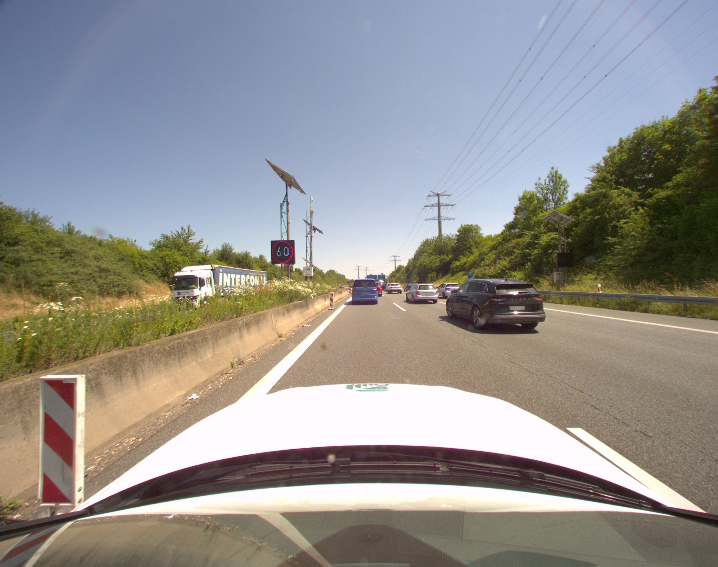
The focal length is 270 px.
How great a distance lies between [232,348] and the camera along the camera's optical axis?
17.1ft

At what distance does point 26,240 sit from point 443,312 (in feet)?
110

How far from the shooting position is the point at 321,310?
1477cm

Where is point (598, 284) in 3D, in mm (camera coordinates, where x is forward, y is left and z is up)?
(17610, -15360, -183)

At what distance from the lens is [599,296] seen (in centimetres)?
1494

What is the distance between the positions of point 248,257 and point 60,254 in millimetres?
39132

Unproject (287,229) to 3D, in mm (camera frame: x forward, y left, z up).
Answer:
(13334, 3789, 2571)

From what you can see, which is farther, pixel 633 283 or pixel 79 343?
pixel 633 283

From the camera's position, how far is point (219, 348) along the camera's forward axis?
189 inches

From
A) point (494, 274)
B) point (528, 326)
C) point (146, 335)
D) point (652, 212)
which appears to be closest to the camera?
point (146, 335)

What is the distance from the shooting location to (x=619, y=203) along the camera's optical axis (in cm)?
2087

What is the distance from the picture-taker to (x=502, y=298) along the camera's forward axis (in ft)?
25.5

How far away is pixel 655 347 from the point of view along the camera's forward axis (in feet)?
19.2

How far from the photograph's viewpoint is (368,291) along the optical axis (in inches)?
749

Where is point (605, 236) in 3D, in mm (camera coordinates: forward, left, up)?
(20650, -18559, 3478)

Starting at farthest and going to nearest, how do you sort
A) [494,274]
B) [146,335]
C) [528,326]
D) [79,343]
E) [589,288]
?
[494,274] → [589,288] → [528,326] → [146,335] → [79,343]

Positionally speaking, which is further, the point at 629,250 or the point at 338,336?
the point at 629,250

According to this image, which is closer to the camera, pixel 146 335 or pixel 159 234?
pixel 146 335

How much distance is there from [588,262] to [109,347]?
27910 millimetres

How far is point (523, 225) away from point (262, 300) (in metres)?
39.9

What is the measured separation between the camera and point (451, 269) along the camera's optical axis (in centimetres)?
5500

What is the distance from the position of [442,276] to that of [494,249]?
23315 millimetres

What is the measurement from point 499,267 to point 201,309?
3481cm
